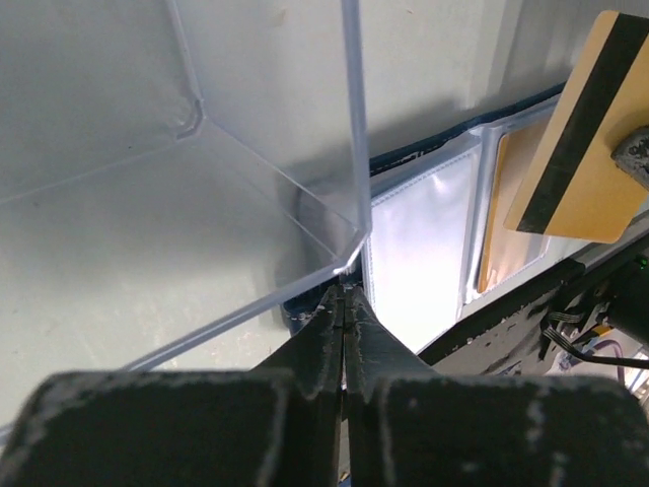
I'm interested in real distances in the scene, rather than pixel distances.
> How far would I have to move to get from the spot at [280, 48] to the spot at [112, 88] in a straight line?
4.1 centimeters
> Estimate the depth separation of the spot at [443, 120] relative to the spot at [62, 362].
3.9 centimeters
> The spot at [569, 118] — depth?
15.2 centimeters
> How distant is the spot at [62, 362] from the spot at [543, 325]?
30.1 centimeters
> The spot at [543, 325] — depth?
31.1 centimeters
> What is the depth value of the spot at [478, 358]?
27.7 centimeters
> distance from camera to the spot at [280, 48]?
11.0 centimeters
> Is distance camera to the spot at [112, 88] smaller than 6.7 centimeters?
No
